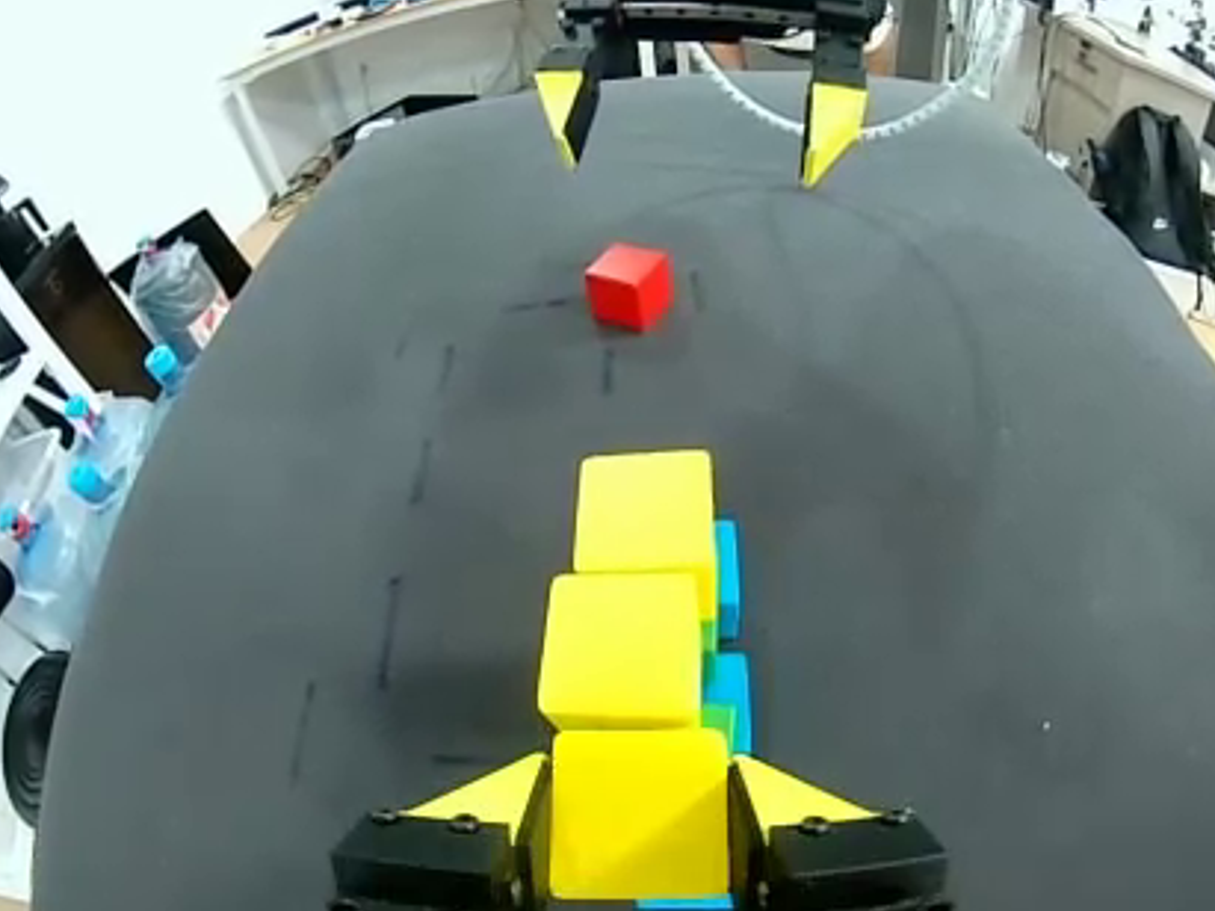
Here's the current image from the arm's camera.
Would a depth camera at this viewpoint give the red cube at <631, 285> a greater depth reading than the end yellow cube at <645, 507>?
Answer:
Yes.
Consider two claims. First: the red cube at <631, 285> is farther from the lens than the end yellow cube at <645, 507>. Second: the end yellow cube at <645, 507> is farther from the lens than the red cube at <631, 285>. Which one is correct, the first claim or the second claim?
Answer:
The first claim.
